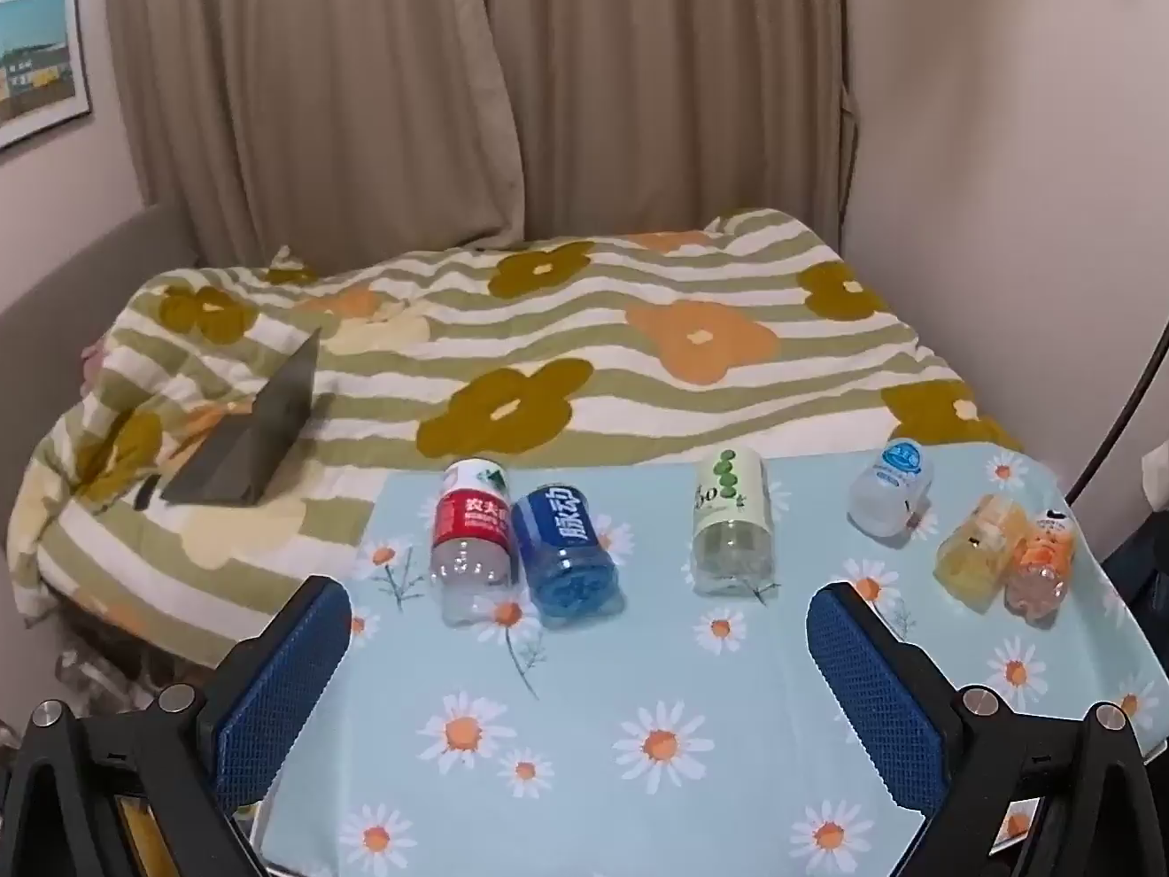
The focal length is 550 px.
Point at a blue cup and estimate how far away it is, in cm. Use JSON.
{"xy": [569, 553], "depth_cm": 37.0}
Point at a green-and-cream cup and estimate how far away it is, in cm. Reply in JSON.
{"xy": [729, 523], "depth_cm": 38.0}
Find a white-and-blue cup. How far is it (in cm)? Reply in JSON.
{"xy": [892, 488], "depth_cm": 38.8}
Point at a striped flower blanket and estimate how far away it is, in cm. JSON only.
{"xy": [585, 346], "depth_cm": 96.3}
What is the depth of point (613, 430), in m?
0.799
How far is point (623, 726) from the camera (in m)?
0.324
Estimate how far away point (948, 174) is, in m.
0.893
